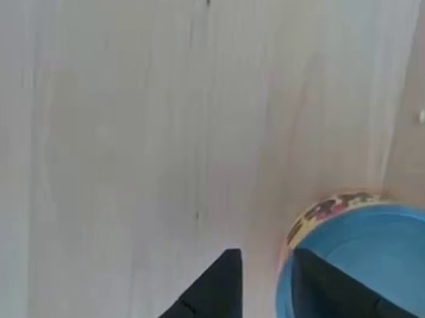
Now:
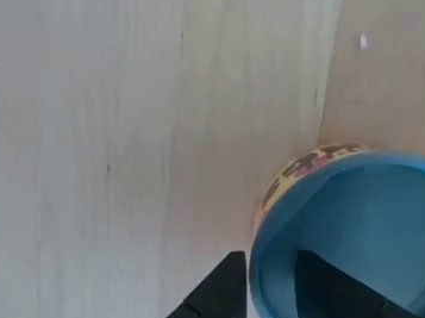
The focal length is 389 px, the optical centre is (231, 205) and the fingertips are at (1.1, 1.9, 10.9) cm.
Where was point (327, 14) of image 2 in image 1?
[391, 94]
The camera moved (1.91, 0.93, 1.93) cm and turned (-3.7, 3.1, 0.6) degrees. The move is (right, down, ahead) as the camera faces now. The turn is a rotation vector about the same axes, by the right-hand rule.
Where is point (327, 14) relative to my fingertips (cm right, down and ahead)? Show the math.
In image 1: (391, 94)
Lens distortion: small
With the camera's turn undone = (391, 94) rotated by (3.7, -3.1, -0.6) degrees = (369, 67)
Shift in y = 67 − 14 = 53 px
Pixels from centre = 67 − 205 = -138 px
Depth = (focal length × move down − pixels from centre × move ahead) / shift = (389 × 0.93 − (-138) × 1.93) / 53 = (361.77 − (-266.34)) / 53 = 628.11 / 53 = 11.9 cm
Right of the camera = (x − centre x) × depth / focal length = (327 − 231) × 11.9 / 389 = 2.9 cm
Down from the camera = (y − centre y) × depth / focal length = (14 − 205) × 11.9 / 389 = -5.8 cm
From the fingertips = (right, down, depth) − fingertips = (2.9, -5.8, 11.9) − (1.1, 1.9, 10.9) = (1.8, -7.7, 1.0) cm
Between the fingers? no
